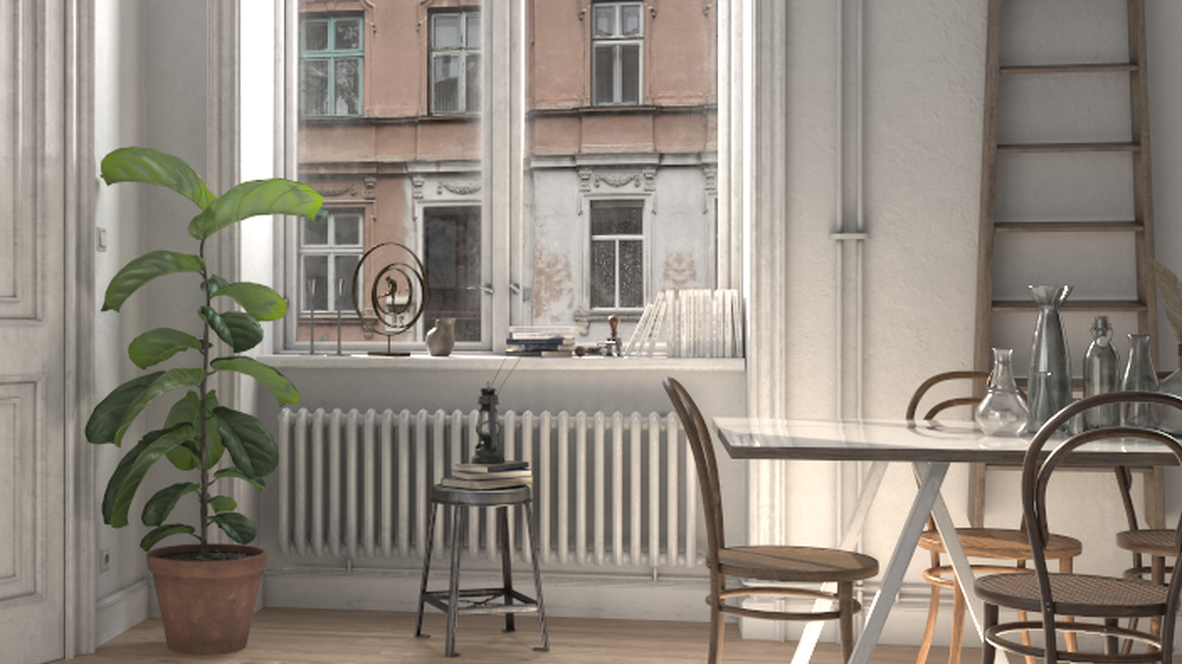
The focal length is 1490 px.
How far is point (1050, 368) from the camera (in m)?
3.905
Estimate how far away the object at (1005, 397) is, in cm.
375.6
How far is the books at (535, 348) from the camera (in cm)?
550.9
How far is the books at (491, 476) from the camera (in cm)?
499.2
